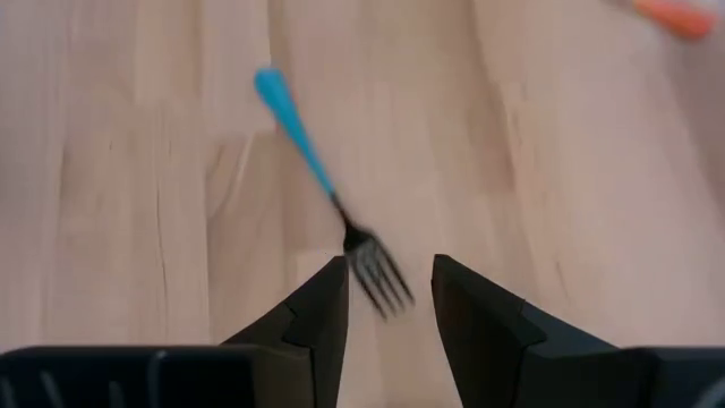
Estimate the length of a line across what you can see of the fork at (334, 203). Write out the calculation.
Actual size ≈ 17.1 cm
Edges: (256, 72), (398, 310)
Size in the image = √((398 - 256)² + (310 - 72)²) = 277 px
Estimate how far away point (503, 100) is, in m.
0.23
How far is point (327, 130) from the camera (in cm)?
22.8
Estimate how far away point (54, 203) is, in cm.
22.2
